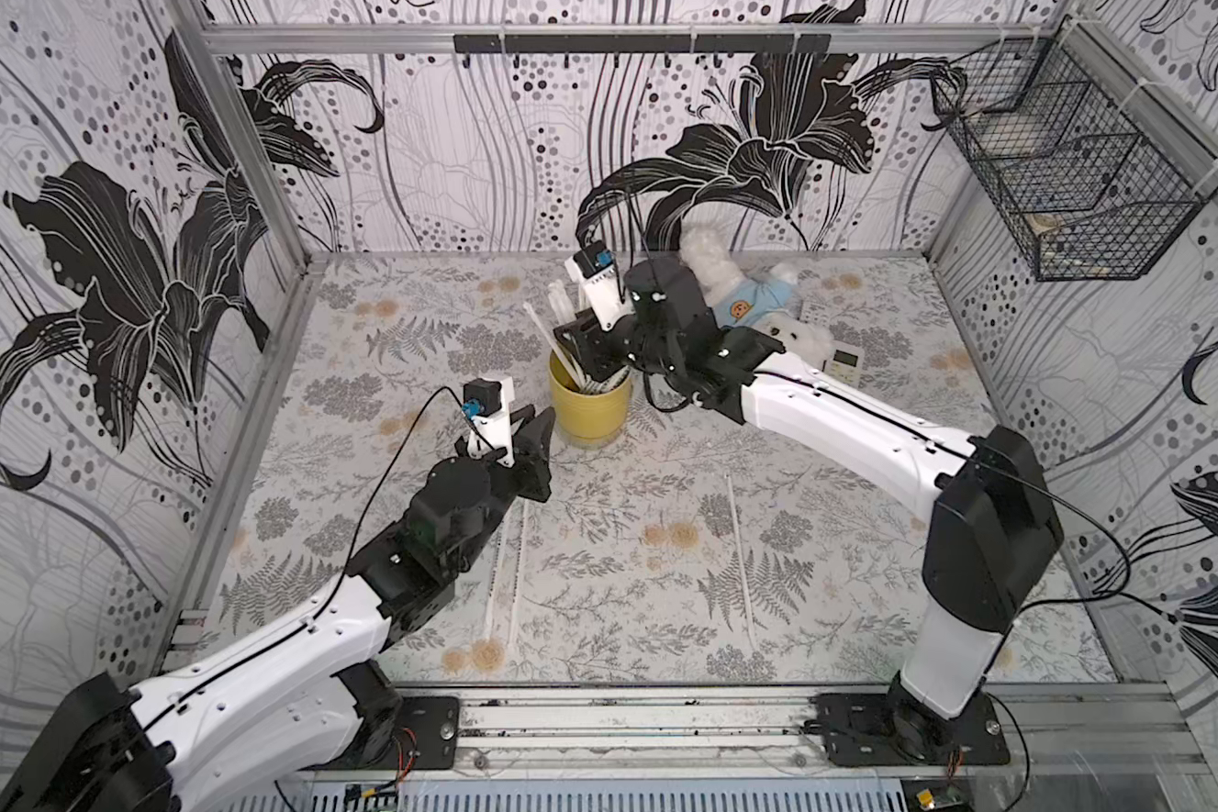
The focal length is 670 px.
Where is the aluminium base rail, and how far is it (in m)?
(496, 731), 0.765 m
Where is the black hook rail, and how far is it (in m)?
(461, 43), 0.925 m
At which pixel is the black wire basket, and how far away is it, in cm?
(1080, 157), 91.1 cm
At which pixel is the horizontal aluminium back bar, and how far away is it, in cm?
(630, 38), 96.3 cm
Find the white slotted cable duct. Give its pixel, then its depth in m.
(783, 804), 0.712 m
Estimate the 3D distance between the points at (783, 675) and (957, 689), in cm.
24.1
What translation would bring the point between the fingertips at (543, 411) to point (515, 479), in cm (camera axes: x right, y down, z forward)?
-2.4, 5.7, -9.4
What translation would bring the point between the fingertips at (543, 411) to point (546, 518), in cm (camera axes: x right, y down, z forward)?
-0.4, 16.6, 13.2
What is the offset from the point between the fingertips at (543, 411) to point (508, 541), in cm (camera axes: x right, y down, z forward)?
-5.5, 19.0, 11.0
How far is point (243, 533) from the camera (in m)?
0.918
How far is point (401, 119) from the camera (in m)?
1.064
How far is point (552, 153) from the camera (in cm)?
111.5
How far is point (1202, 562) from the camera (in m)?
0.735
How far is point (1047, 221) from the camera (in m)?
0.861
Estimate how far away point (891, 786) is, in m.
0.722
